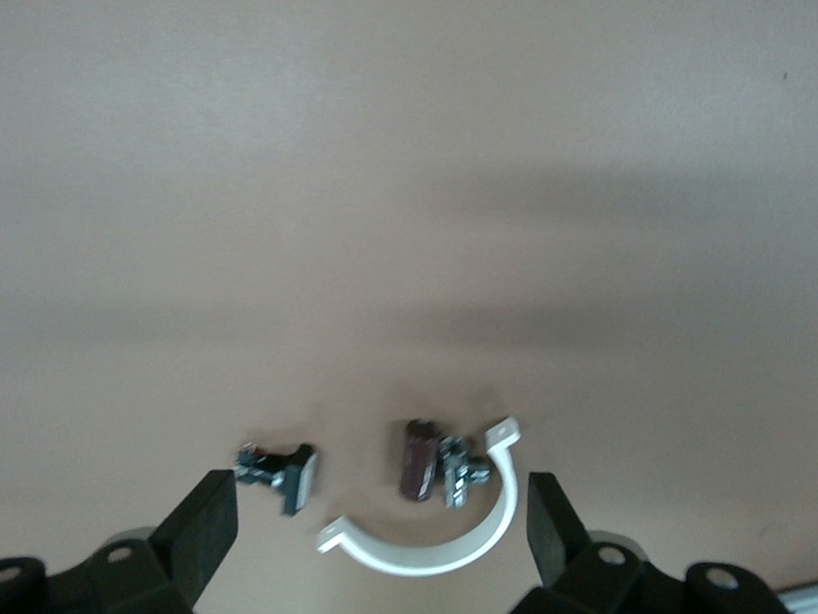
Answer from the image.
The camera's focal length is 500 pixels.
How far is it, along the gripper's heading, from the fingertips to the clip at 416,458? Approximately 8.7 in.
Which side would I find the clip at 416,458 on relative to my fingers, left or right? Right.
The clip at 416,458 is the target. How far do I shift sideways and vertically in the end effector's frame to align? 0.5 in to the right; 2.9 in down.
